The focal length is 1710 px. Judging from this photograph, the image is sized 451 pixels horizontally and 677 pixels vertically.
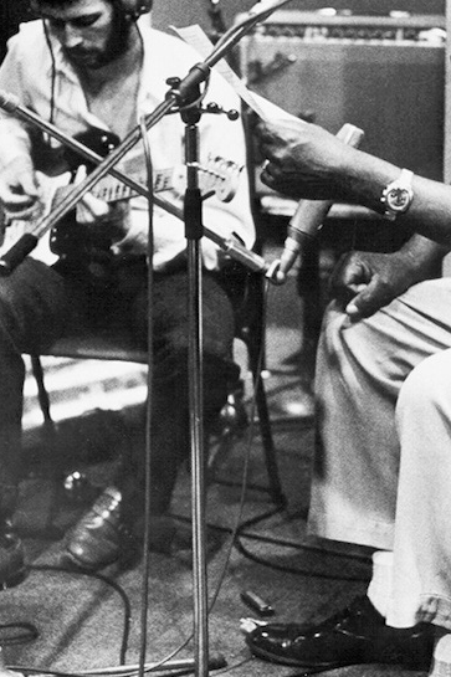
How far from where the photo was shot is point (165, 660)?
3388mm

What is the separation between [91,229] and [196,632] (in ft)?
5.35

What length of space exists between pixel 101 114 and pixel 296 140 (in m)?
1.38

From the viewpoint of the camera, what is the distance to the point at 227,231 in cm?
384

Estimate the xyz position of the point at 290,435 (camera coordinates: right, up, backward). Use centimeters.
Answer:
(19, -28, -497)

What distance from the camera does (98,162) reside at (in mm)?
2640

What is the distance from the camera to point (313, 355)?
5.21m

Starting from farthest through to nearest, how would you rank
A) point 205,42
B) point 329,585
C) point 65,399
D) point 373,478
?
point 65,399 → point 329,585 → point 373,478 → point 205,42

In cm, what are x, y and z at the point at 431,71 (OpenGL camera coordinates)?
(59, 76, -487)

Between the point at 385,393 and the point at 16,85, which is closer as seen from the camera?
the point at 385,393

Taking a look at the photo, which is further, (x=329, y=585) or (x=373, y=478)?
(x=329, y=585)

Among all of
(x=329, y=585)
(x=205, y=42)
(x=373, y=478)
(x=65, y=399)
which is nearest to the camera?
(x=205, y=42)

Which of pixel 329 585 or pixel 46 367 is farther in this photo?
pixel 46 367

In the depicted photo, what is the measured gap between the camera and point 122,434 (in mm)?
4511

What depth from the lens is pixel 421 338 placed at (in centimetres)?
323

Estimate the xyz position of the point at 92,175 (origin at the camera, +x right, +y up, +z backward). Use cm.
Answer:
(-19, 23, -244)

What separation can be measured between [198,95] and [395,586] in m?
0.90

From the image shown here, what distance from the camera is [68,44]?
390cm

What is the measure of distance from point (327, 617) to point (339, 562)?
450 millimetres

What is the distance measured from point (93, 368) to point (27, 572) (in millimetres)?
1215

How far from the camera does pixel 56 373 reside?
493 cm

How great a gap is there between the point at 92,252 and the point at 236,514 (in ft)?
2.58

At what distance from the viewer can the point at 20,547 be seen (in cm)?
388
